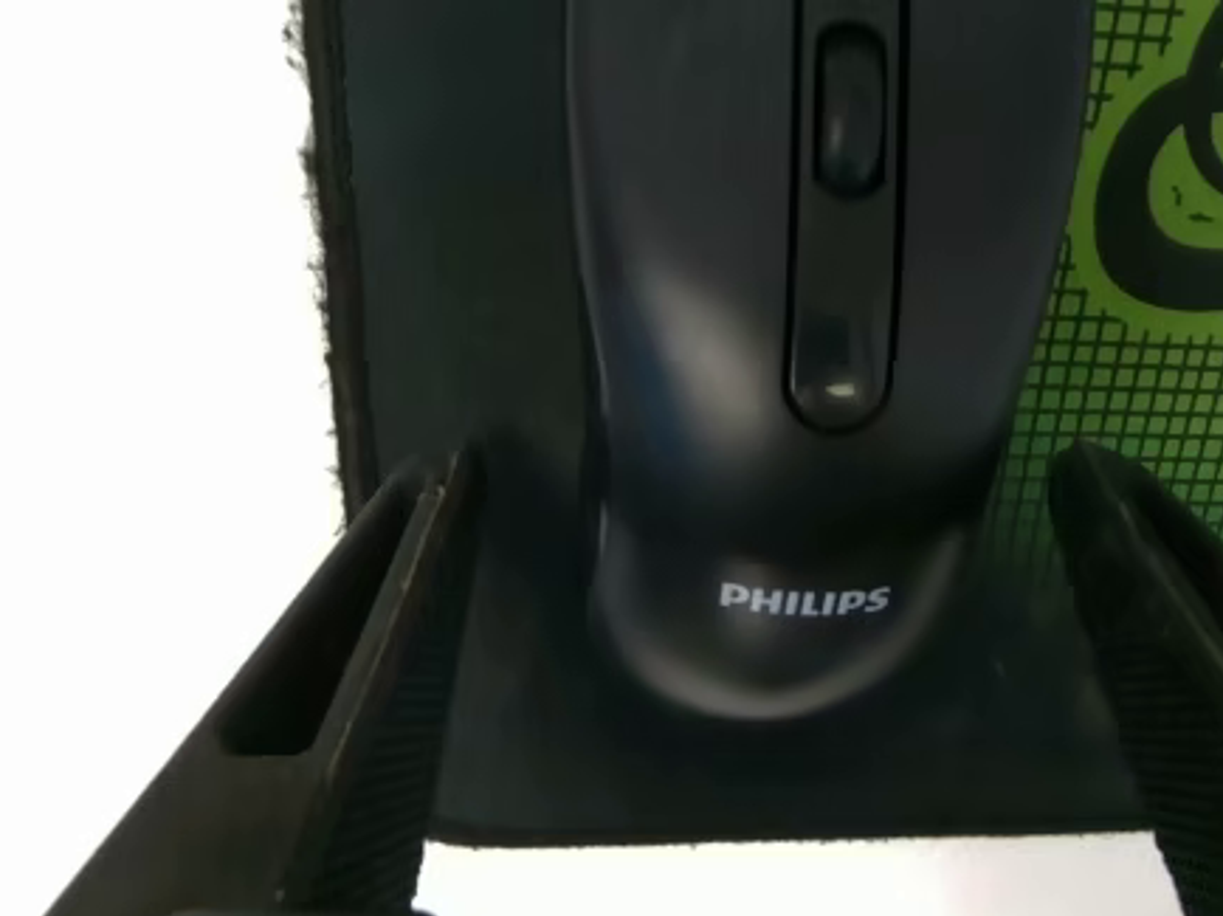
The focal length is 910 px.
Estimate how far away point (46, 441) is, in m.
0.128
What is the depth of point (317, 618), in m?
0.089
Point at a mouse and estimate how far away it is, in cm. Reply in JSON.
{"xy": [807, 311], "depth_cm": 9.2}
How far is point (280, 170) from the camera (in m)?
0.117
